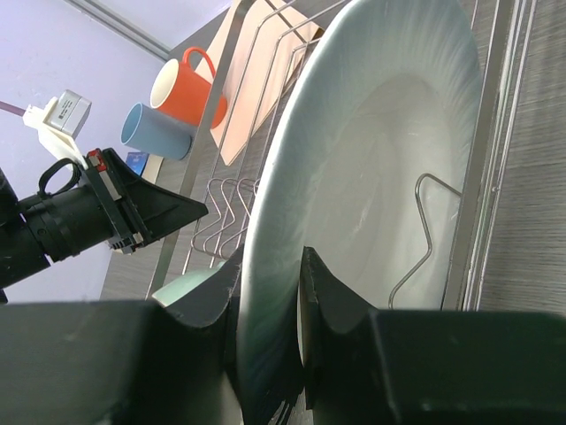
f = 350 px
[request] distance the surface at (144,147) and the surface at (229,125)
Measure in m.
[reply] 0.157 m
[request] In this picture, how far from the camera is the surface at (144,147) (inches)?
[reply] The depth is 23.3 in.
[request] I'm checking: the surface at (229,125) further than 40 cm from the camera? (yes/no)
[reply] yes
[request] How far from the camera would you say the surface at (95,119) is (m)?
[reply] 0.773 m from the camera.
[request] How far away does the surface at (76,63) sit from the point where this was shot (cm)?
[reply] Its depth is about 75.1 cm.
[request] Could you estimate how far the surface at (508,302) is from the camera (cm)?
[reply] Around 23.7 cm.
